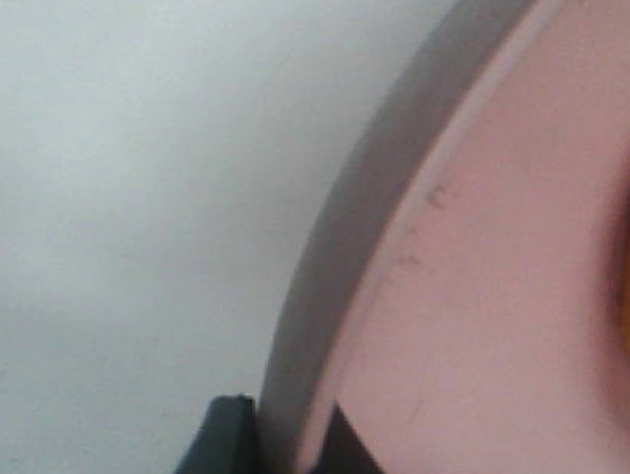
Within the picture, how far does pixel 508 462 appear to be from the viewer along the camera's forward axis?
5.21 inches

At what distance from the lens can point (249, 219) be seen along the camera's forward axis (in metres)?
0.223

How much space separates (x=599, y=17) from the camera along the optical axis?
0.370 ft

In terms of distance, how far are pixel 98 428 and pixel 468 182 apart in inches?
6.13

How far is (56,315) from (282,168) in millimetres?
75

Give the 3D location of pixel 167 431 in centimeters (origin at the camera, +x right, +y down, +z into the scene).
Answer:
(-4.5, 6.0, 23.6)

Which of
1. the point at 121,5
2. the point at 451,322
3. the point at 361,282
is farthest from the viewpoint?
the point at 121,5

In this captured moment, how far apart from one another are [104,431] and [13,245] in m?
0.065

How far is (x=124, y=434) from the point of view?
0.752ft

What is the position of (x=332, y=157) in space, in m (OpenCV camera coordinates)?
(0.005, -0.023, 0.228)

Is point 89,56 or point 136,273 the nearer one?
point 89,56

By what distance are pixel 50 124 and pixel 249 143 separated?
2.11 inches

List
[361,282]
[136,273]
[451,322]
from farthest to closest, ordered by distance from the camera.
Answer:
[136,273] → [451,322] → [361,282]

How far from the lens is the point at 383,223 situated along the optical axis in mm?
82

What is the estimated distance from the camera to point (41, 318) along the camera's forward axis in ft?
0.676

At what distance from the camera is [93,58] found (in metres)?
0.190

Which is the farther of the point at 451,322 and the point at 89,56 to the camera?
the point at 89,56

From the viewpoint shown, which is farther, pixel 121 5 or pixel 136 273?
pixel 136 273

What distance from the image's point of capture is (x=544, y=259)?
125 millimetres

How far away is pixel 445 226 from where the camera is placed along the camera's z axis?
0.112 metres

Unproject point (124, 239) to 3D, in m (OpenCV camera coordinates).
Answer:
(-0.052, 0.001, 0.209)

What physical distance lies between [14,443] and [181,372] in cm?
5.1

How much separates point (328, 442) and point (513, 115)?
5.2 centimetres
